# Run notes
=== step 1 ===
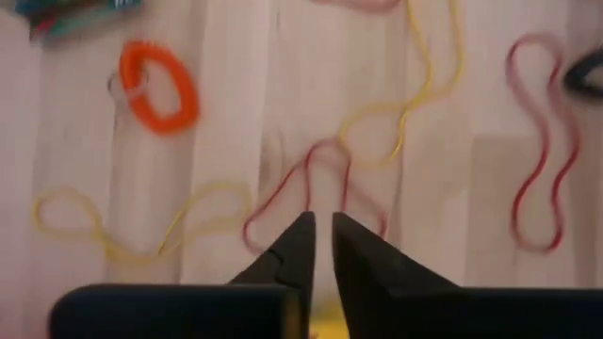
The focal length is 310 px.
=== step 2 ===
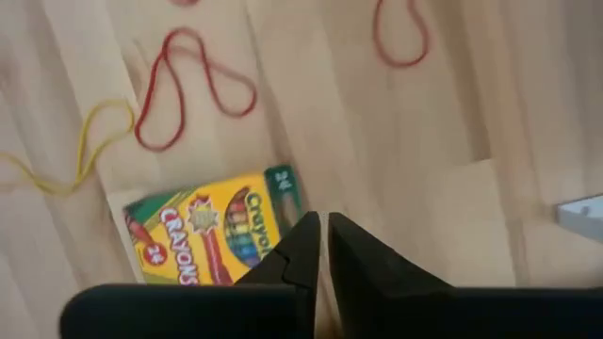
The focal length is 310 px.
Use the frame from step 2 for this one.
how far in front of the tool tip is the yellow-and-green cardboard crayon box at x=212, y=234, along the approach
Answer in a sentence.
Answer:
Counting only the direction the gripper points, the yellow-and-green cardboard crayon box at x=212, y=234 is ahead of the jaw tips by 7.5 cm.
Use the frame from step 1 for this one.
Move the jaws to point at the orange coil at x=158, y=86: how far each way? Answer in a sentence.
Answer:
To face the orange coil at x=158, y=86 head-on, the hand should translate 9.9 cm to the left and 3.8 cm up.
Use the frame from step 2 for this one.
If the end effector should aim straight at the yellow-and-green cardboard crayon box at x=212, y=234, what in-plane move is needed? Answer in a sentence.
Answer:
Centering the claw on the yellow-and-green cardboard crayon box at x=212, y=234 means moving it 6.7 cm to the left and 5.3 cm down.
